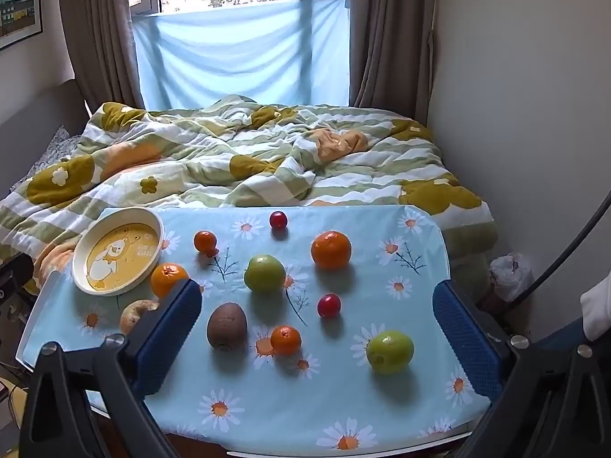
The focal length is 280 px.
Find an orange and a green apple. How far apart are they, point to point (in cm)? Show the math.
Orange: at (330, 247), depth ≈ 38.1 cm
Green apple: at (390, 350), depth ≈ 25.9 cm
Difference across the image ≈ 11.4 cm
Depth difference = 38.1 - 25.9 = 12.2 cm
Total distance = √(difference across the image² + depth difference²) = √(11.4² + 12.2²) = 16.7 cm
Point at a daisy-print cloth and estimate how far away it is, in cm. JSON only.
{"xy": [320, 401], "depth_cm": 25.4}
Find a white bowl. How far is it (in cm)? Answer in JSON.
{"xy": [133, 215], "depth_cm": 45.1}
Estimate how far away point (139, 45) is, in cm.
122.4
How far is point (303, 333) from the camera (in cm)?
32.5
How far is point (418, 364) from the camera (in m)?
0.283
